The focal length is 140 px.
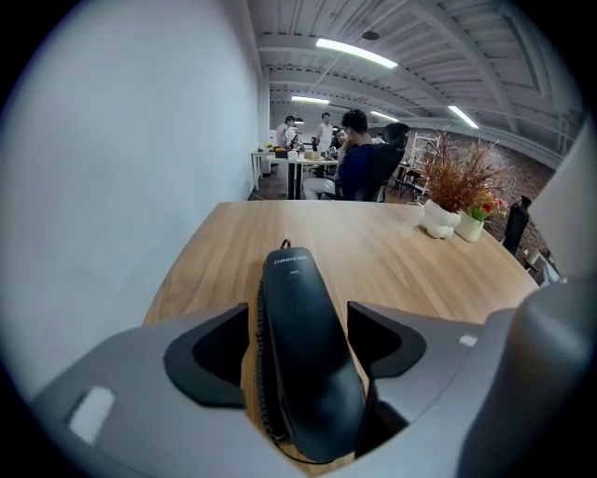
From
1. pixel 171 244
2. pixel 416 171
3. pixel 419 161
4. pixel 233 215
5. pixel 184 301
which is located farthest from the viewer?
pixel 419 161

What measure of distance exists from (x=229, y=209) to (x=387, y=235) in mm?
444

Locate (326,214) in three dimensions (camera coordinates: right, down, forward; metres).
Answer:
(0.082, -0.066, 0.383)

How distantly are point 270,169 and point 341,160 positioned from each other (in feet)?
10.531

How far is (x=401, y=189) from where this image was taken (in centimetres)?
323.0

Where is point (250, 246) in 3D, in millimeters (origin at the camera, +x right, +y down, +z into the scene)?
(-90, 16, 269)

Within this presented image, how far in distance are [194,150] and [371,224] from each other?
1.046 m

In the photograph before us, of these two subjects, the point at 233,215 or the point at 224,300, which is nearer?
the point at 224,300

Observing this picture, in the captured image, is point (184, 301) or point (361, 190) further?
point (361, 190)

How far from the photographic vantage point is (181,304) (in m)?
0.161

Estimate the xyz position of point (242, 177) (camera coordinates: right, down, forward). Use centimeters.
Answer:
(-79.2, -89.2, 192.4)

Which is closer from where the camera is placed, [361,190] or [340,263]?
[340,263]

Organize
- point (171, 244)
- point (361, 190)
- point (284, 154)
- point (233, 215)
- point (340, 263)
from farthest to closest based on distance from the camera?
1. point (284, 154)
2. point (361, 190)
3. point (171, 244)
4. point (233, 215)
5. point (340, 263)

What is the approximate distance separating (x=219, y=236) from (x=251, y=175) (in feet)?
8.641

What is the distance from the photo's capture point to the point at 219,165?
3.624 feet

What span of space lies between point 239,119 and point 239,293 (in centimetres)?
221.9

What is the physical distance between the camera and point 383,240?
0.301 metres

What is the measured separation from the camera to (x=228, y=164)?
1.305 meters

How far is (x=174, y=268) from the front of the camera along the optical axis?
213 mm

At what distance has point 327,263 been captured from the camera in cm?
24.1

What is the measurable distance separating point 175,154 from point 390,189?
4535 mm

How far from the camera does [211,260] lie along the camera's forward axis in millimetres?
233

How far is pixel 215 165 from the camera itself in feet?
3.366
